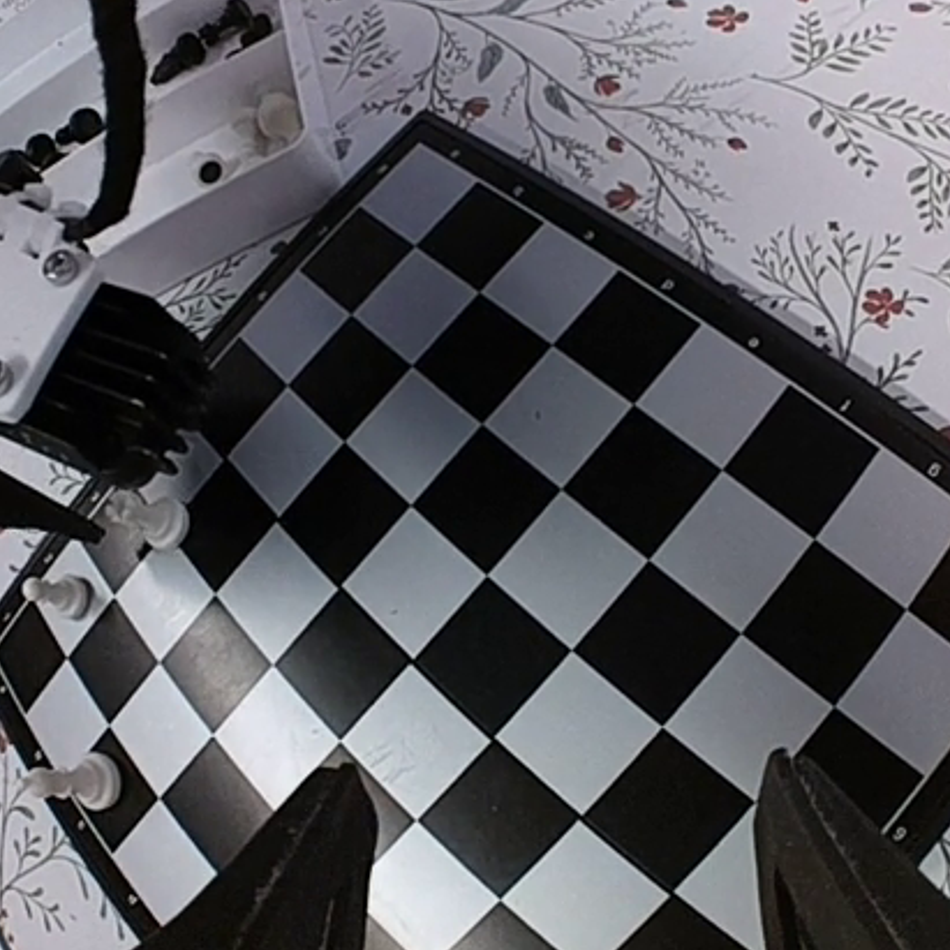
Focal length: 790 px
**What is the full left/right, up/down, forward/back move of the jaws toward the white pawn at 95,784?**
left: 14.6 centimetres, down: 11.0 centimetres and forward: 7.0 centimetres

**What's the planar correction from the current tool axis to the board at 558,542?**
right: 0.2 centimetres and down: 3.9 centimetres

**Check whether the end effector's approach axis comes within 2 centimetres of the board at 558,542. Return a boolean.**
false

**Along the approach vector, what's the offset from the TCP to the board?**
approx. 11.4 centimetres

